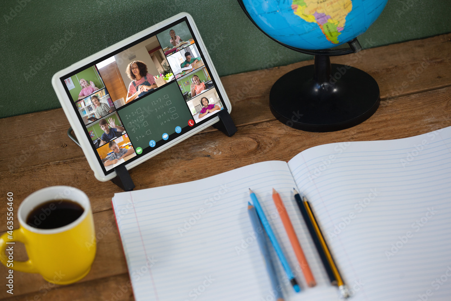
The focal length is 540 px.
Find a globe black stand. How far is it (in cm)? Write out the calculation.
Location: (324, 96)
Edges: (269, 100), (378, 93)
Span in pixels = √((378 - 269)² + (100 - 93)²) = 109 px
Physical span ≈ 18.3 cm
Depth = focal length × physical span / span in pixels = 540 × 18.3 / 109 = 90.7 cm
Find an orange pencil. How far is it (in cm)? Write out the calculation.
Location: (293, 239)
Edges: (273, 188), (312, 286)
Span in pixels = √((312 - 273)² + (286 - 188)²) = 105 px
Physical span ≈ 13.6 cm
Depth = focal length × physical span / span in pixels = 540 × 13.6 / 105 = 69.9 cm
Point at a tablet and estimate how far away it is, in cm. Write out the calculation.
Location: (141, 95)
Edges: (75, 133), (209, 56)
Span in pixels = √((209 - 75)² + (133 - 56)²) = 155 px
Physical span ≈ 23.6 cm
Depth = focal length × physical span / span in pixels = 540 × 23.6 / 155 = 82.2 cm
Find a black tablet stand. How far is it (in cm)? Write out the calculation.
Location: (122, 170)
Edges: (114, 168), (233, 123)
Span in pixels = √((233 - 114)² + (168 - 123)²) = 127 px
Physical span ≈ 20.0 cm
Depth = focal length × physical span / span in pixels = 540 × 20.0 / 127 = 85.0 cm
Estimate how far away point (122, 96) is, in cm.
81.9
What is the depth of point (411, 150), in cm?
80.7
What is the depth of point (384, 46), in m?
1.072
